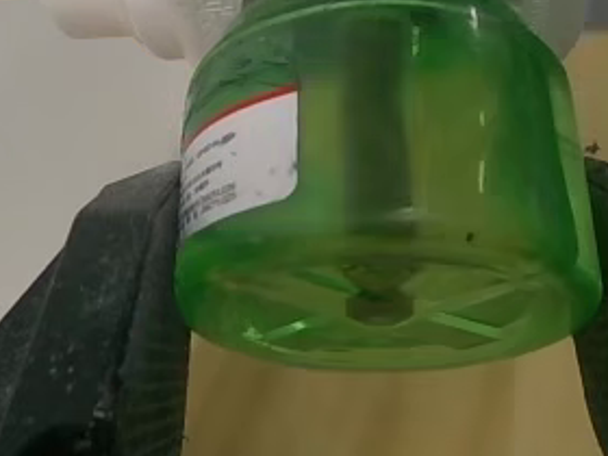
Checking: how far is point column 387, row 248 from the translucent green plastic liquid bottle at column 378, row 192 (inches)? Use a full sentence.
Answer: From point column 387, row 248 to the translucent green plastic liquid bottle at column 378, row 192 it is 0.2 inches.
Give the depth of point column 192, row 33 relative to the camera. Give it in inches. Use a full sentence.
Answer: Point column 192, row 33 sits 3.9 inches from the camera.
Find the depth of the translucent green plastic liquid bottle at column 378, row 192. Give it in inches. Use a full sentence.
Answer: The translucent green plastic liquid bottle at column 378, row 192 lies at roughly 2.7 inches from the camera.
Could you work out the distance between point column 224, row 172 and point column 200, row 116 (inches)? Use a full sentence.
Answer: distance from point column 224, row 172 to point column 200, row 116 is roughly 0.3 inches
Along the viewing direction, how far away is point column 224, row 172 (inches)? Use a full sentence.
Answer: Point column 224, row 172 sits 2.9 inches from the camera.
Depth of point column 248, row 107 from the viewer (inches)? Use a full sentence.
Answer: The range from the camera to point column 248, row 107 is 2.9 inches.
